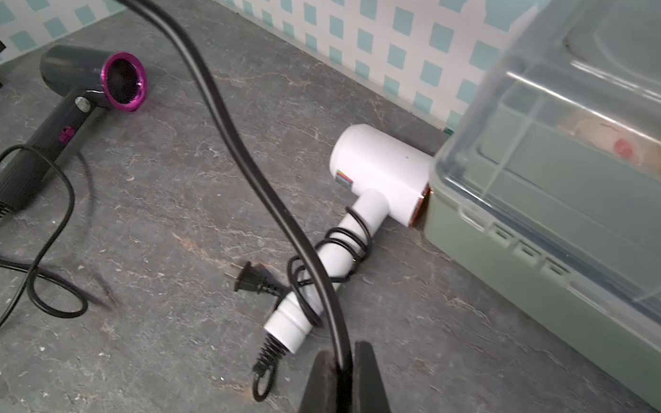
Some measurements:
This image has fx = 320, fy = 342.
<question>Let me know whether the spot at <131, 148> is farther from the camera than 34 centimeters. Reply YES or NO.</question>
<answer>YES</answer>
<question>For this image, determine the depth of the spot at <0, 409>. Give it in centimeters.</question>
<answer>28.6</answer>
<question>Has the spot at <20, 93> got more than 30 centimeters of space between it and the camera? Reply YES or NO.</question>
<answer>YES</answer>
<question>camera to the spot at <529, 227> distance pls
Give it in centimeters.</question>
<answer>22.8</answer>
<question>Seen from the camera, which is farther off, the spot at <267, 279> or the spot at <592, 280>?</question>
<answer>spot at <267, 279></answer>
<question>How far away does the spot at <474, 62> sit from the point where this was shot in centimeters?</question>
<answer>39.8</answer>
